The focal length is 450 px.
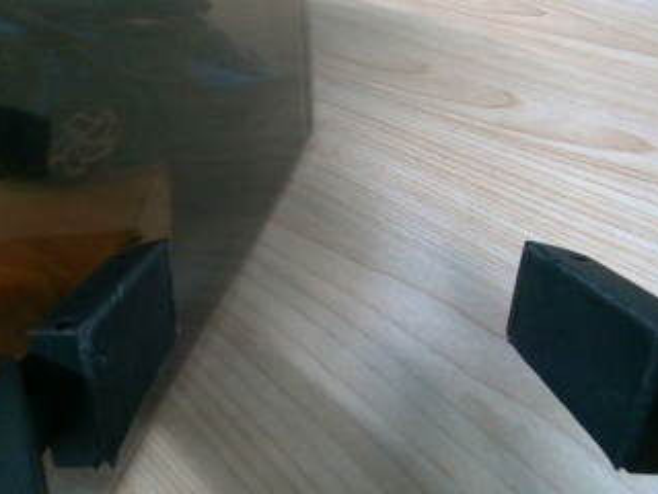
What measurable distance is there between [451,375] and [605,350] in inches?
2.37

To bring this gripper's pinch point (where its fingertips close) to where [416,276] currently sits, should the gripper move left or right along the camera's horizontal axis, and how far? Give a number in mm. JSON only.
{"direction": "right", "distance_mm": 28}

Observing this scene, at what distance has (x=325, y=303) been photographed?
147 millimetres

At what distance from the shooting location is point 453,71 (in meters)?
0.20

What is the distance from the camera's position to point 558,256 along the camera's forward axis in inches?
3.55

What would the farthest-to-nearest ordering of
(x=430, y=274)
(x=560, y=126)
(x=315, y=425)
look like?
(x=560, y=126), (x=430, y=274), (x=315, y=425)

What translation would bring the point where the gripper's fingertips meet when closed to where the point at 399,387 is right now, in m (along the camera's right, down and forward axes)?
(0.020, 0.034, 0.018)

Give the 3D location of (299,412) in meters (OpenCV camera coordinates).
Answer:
(-0.009, 0.048, 0.130)

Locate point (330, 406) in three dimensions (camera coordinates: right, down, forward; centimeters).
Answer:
(0.0, 4.6, 13.0)

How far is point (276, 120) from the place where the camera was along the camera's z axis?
0.647 feet

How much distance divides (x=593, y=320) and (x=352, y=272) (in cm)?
8.3

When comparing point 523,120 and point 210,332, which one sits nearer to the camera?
point 210,332

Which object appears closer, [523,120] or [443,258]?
[443,258]

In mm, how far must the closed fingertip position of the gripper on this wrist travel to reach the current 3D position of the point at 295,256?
48

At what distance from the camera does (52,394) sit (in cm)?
6.2

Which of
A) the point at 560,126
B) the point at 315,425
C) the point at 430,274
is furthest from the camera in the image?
the point at 560,126

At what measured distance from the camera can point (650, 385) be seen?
0.223ft

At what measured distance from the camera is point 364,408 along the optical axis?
0.13 metres

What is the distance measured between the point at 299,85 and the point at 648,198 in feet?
0.47

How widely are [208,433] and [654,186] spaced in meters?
0.17

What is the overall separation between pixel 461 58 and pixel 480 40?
1.6 cm

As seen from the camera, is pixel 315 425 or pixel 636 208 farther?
pixel 636 208

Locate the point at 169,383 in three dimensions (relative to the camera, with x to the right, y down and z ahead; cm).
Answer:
(-5.0, 4.3, 13.7)

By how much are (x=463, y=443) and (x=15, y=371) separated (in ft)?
0.35

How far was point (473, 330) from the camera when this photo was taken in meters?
0.14

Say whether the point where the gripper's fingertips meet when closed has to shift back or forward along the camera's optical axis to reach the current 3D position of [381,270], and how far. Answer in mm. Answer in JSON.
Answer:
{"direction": "forward", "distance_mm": 40}

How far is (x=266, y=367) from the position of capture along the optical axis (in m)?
0.14
